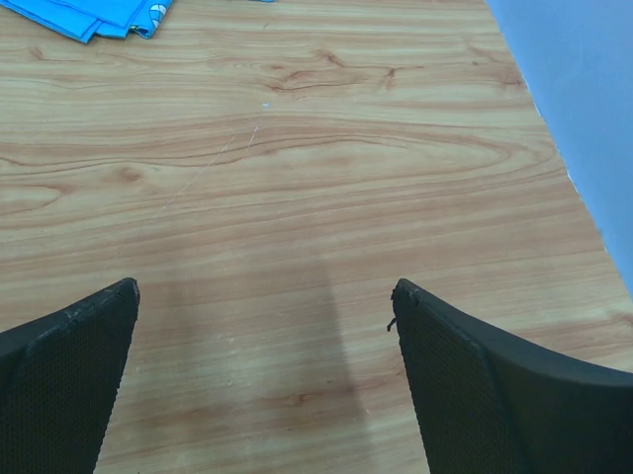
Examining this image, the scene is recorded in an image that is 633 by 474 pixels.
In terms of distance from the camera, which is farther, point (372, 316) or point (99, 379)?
point (372, 316)

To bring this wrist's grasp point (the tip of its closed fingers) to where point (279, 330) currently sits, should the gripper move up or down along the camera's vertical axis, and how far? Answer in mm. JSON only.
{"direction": "down", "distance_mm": 23}

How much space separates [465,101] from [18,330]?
27.1 cm

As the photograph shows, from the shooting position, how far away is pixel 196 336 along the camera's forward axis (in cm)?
17.6

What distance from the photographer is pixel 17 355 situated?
0.257 ft

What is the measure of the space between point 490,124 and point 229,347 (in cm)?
21.2

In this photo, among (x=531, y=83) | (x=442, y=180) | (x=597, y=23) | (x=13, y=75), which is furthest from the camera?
(x=531, y=83)

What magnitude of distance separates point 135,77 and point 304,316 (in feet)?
0.494

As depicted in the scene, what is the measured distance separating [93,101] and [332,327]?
161 mm

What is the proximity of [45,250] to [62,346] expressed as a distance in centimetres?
9.6

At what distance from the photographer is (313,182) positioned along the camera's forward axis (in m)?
0.222

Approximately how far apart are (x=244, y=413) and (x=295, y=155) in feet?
0.421

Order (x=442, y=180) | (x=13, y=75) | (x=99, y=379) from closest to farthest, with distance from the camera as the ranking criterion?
(x=99, y=379) < (x=13, y=75) < (x=442, y=180)

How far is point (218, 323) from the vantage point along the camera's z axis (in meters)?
0.181

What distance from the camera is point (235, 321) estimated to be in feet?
0.603

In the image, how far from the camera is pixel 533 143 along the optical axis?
0.926 feet

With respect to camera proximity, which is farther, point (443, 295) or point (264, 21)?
point (264, 21)

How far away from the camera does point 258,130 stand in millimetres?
225

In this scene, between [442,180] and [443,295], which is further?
[442,180]

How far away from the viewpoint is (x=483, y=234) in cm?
24.2

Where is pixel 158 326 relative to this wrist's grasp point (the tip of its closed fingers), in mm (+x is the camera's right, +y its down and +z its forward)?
(-47, 19, 25)

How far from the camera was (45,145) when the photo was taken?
7.36 inches

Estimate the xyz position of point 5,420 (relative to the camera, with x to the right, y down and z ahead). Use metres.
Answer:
(-0.058, 0.034, 0.074)

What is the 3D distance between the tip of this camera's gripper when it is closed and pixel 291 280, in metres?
0.050

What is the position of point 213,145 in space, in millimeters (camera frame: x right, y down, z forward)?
(-53, -47, 213)

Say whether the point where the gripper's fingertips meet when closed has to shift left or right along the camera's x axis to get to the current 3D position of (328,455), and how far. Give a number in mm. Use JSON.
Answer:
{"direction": "right", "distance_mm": 23}

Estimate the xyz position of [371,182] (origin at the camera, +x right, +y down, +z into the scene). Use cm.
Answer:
(2.9, -3.0, 23.3)
